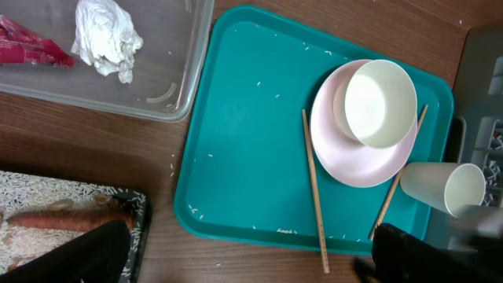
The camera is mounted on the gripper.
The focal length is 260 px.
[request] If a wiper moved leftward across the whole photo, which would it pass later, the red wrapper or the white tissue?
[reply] The red wrapper.
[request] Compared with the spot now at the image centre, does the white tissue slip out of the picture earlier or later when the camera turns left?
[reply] Later.
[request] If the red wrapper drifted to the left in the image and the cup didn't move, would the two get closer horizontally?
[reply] No.
